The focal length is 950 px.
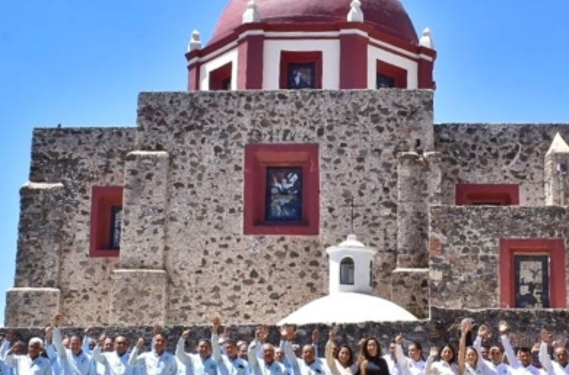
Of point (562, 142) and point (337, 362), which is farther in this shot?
point (562, 142)

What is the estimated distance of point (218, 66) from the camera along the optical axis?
2586 cm

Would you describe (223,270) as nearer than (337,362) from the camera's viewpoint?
No

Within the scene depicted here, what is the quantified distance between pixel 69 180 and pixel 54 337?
12348 millimetres

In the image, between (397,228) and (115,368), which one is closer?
(115,368)

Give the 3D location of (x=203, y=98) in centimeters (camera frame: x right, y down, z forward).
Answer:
(-189, -208, 2296)

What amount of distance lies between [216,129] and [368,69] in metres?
4.42

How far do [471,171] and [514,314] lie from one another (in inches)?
269

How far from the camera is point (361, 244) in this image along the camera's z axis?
20578mm

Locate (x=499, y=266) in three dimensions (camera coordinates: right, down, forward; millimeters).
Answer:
(4368, 1587, 18877)

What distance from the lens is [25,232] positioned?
23352 mm

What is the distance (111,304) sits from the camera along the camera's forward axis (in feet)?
74.3

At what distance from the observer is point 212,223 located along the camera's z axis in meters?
22.3

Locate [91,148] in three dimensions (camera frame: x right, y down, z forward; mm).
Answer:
(-4763, -947, 24260)

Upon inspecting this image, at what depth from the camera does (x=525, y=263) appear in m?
19.1

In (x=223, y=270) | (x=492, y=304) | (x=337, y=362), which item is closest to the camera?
(x=337, y=362)

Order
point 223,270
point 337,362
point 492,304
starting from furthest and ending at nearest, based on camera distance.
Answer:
point 223,270, point 492,304, point 337,362

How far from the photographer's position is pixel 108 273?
76.3 ft

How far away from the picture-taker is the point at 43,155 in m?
24.3

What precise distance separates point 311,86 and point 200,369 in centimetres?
1385

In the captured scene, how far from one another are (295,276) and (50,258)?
5954mm

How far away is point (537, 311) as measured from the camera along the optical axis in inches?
648

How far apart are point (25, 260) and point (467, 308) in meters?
11.1
